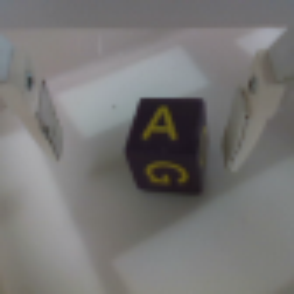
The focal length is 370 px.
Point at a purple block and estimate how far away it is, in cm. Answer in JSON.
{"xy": [173, 148], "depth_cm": 14.0}
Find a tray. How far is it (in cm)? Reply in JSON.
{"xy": [71, 229], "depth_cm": 16.2}
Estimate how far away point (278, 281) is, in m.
0.14
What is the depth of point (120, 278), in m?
0.14
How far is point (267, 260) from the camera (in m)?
0.14
